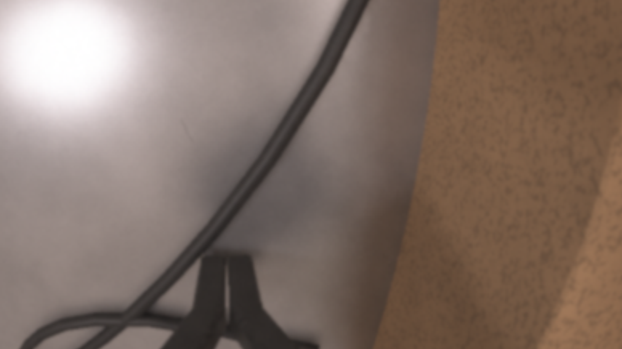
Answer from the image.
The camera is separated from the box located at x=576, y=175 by 7 cm.
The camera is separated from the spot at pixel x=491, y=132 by 10 cm.
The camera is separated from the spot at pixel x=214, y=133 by 14 cm.
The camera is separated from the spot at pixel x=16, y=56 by 12 cm.
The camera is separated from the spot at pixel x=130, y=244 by 15 cm.
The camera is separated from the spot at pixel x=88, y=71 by 13 cm.
